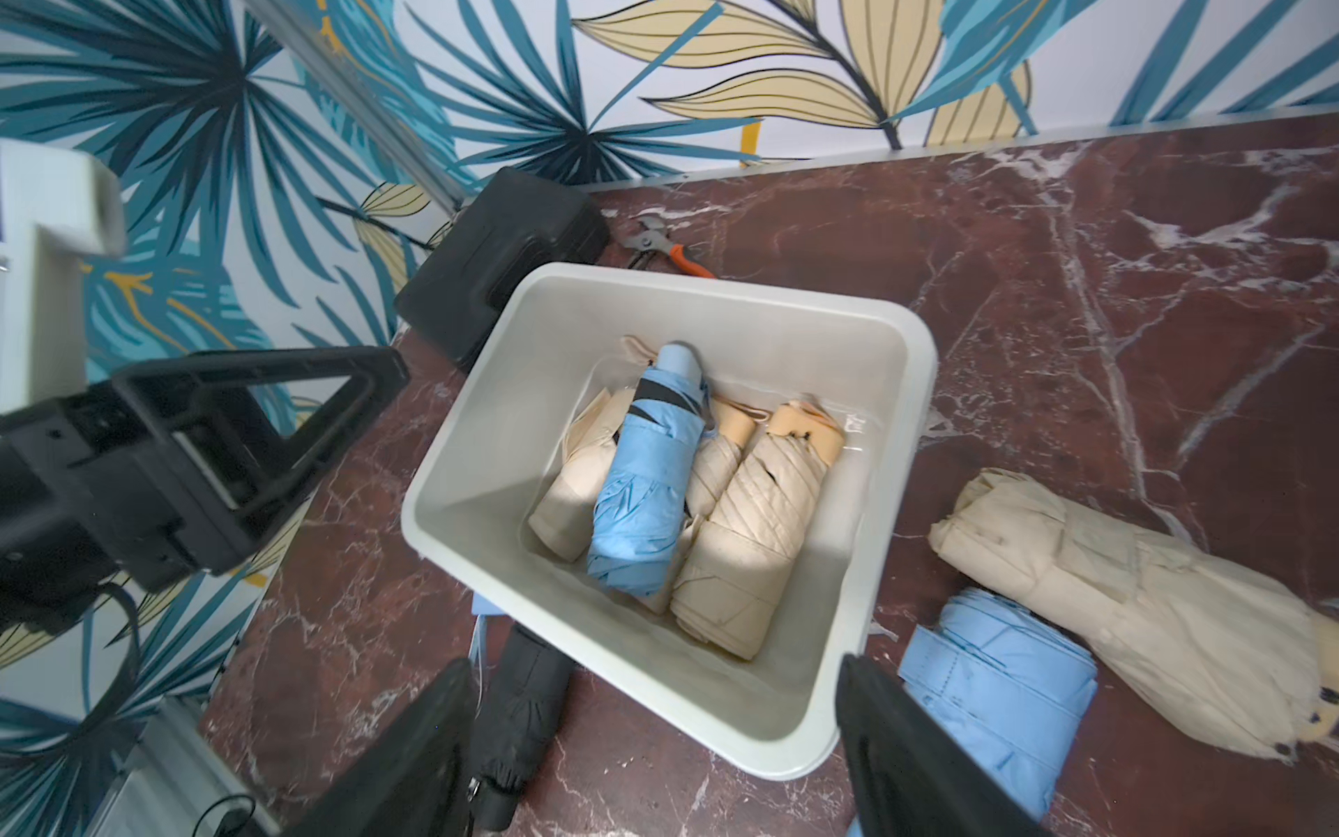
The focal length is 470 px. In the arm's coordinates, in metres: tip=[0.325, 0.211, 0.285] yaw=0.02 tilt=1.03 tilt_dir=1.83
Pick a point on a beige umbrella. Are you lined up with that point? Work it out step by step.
Beige umbrella: pixel (1123, 616)
Where the gripper would land if lowered straight down: (809, 695)
Gap right in the picture ≈ 0.161 m
Gap up in the picture ≈ 0.031 m
Picture right, in the arm's axes = (cos(yaw), sin(yaw)) = (cos(0.02), sin(0.02)) = (1.000, 0.020)
Picture up, in the arm's axes = (-sin(yaw), cos(yaw)) = (-0.020, 1.000)
Move = gap right × picture right + gap up × picture up = 0.161 × (1.000, 0.020) + 0.031 × (-0.020, 1.000) = (0.160, 0.034) m
New position = tip + move = (0.325, 0.211) + (0.160, 0.034) = (0.485, 0.245) m
Distance to move = √(0.160² + 0.034²) = 0.164 m
Lined up (within 0.02 m)? 0.164 ≥ 0.02, so no
